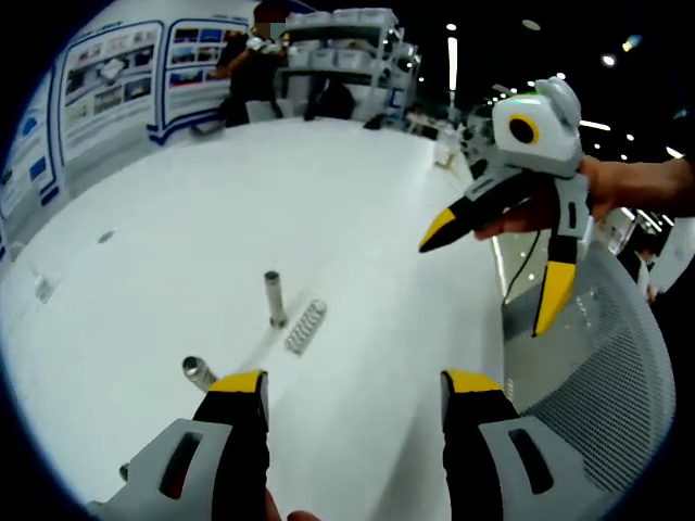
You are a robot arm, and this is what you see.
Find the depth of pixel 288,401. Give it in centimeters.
Depth: 14.3 centimeters.
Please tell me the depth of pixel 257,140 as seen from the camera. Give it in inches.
Depth: 27.1 inches.
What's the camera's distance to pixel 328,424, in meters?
It's roughly 0.134 meters from the lens.
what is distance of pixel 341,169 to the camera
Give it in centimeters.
Depth: 50.9 centimeters.
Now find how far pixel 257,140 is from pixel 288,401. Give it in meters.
About 0.825 meters.
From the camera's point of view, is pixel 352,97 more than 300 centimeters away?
no
